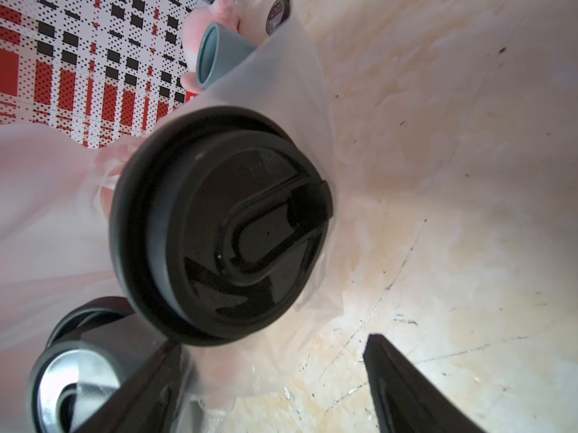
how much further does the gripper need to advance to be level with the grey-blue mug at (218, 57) About 291 mm.
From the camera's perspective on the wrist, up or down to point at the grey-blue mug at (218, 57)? Camera frame says up.
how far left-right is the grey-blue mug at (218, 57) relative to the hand Something like 69 mm left.
